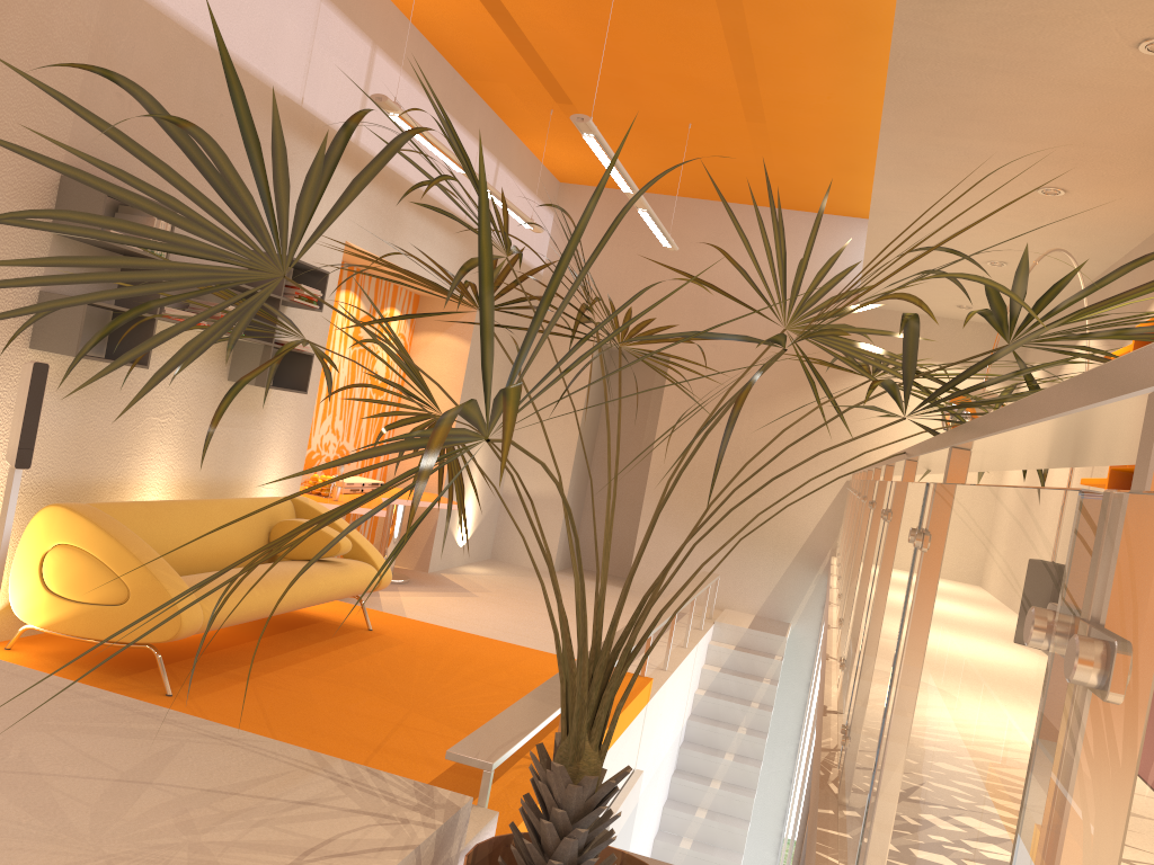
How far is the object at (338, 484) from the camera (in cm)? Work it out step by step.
Endpoints: (338, 466), (334, 501)
Physical size ≈ 25.9 cm
Size in pixels = sqrt((338 - 334)^2 + (501 - 466)^2) = 35 px
Focal length ≈ 1000 px
Distance = focal length * physical size / size in pixels = 1000 * 25.9 / 35 = 740.0 cm
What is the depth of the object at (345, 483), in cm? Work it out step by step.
Endpoints: (331, 487), (368, 480)
Physical size ≈ 30.5 cm
Size in pixels = sqrt((368 - 331)^2 + (487 - 480)^2) = 38 px
Distance = focal length * physical size / size in pixels = 1000 * 30.5 / 38 = 802.6 cm
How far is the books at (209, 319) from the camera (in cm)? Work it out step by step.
Endpoints: (187, 312), (226, 312)
Physical size ≈ 21.1 cm
Size in pixels = 226 - 187 = 39 px
Distance = focal length * physical size / size in pixels = 1000 * 21.1 / 39 = 541.0 cm
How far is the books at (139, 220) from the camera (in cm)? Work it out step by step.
Endpoints: (136, 210), (136, 251)
Physical size ≈ 19.9 cm
Size in pixels = 251 - 210 = 41 px
Distance = focal length * physical size / size in pixels = 1000 * 19.9 / 41 = 485.4 cm
